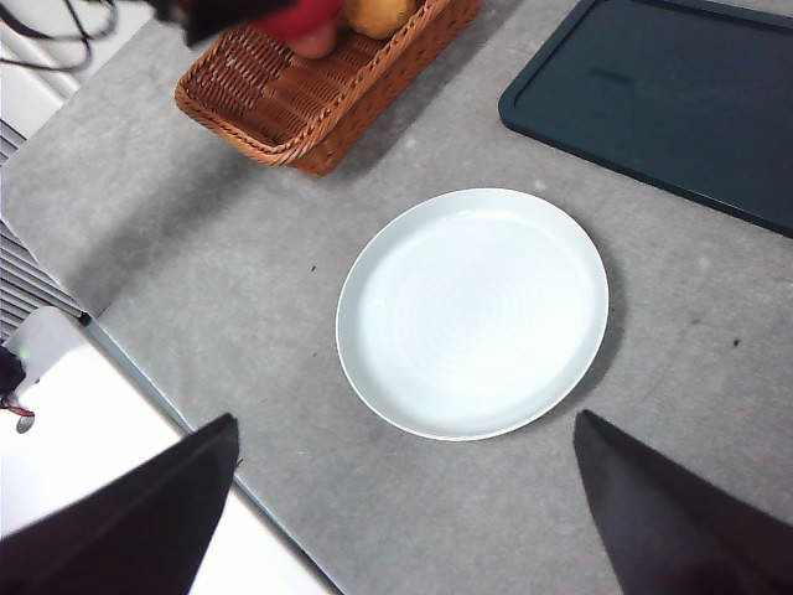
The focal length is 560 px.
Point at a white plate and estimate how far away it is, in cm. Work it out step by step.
Pixel: (472, 315)
Endpoints: (337, 314), (606, 314)
Apparent span = 606 - 337 = 269 px
Physical span: about 18.3 cm
Distance from the camera = focal length * physical span / apparent span = 560 * 18.3 / 269 = 38.1 cm
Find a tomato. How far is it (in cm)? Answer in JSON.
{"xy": [295, 25], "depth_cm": 46.4}
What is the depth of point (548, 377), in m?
0.344
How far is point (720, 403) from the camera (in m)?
0.311
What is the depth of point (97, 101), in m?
0.682
